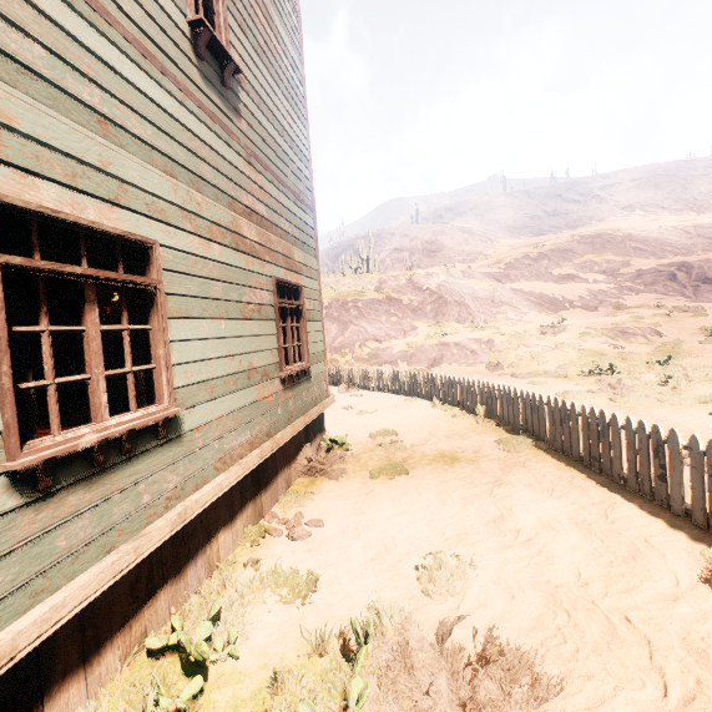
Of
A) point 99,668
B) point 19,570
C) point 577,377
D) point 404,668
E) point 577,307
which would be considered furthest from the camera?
point 577,307

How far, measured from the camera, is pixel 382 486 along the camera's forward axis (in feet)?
20.6

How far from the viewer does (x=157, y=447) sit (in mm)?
3325

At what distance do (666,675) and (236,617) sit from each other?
307 cm

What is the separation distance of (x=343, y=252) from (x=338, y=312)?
4305 centimetres

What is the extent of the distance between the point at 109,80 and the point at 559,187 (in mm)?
87419

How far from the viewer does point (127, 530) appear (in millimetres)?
2951

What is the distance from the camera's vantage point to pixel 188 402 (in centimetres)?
376

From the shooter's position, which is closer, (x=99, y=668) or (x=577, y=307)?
(x=99, y=668)

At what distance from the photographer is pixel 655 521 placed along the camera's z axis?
471cm

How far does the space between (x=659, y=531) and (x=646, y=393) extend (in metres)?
8.79

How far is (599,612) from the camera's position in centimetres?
335

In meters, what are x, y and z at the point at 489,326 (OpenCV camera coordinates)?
(8.45, -1.94, 25.61)

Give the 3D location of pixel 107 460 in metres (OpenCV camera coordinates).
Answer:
(-1.76, 0.74, 2.79)

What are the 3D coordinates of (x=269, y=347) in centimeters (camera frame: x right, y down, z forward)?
(-125, -13, 572)

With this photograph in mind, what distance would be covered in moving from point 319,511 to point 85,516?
11.3 ft

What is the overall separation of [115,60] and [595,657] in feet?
18.8

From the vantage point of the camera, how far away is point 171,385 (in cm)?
346

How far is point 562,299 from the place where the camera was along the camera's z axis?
106ft

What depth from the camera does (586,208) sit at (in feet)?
229

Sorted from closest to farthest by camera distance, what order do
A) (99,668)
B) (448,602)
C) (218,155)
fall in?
(99,668) < (448,602) < (218,155)

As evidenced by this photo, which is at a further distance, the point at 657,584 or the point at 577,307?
the point at 577,307

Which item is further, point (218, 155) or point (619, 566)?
point (218, 155)
